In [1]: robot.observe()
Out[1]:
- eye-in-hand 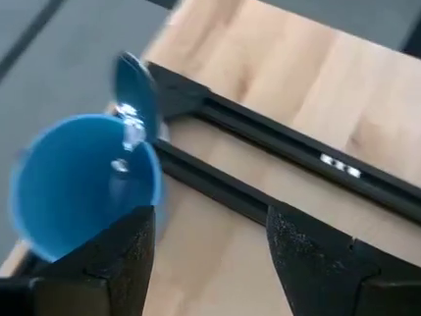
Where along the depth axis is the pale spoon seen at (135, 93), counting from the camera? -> About 5.6 in from the camera.
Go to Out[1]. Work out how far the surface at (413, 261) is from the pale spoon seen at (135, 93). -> My estimate is 8.7 in.
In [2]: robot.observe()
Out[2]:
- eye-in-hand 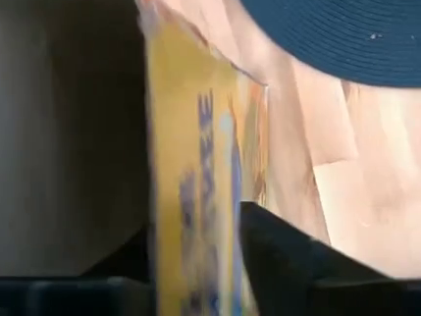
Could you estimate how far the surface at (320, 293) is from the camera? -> Roughly 2.4 in.
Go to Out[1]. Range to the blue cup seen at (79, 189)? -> Depth: 7.6 in.
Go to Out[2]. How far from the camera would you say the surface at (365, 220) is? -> I'd say 13.8 in.
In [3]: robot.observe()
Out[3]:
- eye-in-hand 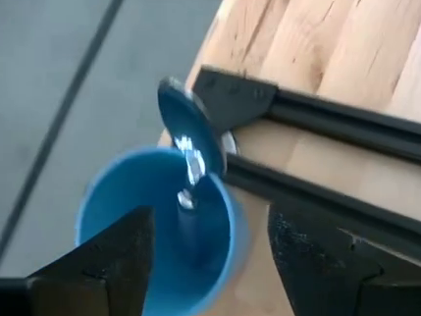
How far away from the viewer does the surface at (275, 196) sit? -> 8.7 in from the camera.
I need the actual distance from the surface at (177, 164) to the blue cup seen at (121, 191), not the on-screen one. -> About 1.4 in, straight-line.
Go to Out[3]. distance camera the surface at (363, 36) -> Roughly 9.3 in.
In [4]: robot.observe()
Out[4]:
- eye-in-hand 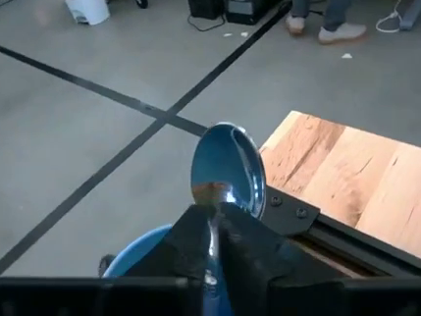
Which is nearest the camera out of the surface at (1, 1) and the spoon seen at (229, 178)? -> The closer one is the spoon seen at (229, 178).
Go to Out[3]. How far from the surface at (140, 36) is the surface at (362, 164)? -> Approximately 52.7 in.
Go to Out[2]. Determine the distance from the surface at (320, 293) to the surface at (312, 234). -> I get 12.8 in.
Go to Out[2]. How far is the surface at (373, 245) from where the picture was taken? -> Its depth is about 13.9 in.
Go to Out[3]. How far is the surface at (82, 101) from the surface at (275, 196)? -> About 53.4 in.
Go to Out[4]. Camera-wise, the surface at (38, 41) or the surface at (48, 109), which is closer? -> It looks like the surface at (48, 109) is nearer.
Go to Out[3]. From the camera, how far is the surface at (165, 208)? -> That's 6.7 in.
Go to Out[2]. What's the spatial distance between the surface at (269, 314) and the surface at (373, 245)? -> It's about 12.5 in.
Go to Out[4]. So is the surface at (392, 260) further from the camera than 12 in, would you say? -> Nope.
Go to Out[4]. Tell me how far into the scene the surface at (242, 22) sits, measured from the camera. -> Roughly 92.8 in.
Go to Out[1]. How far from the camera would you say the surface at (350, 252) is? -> 2.8 in, roughly.
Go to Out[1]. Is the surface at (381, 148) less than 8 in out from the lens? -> Nope.
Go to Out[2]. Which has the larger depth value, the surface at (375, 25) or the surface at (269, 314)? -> The surface at (375, 25) is farther.
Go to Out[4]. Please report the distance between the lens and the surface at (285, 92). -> About 67.8 in.
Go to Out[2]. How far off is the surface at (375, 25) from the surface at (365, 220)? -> It's about 7.7 in.
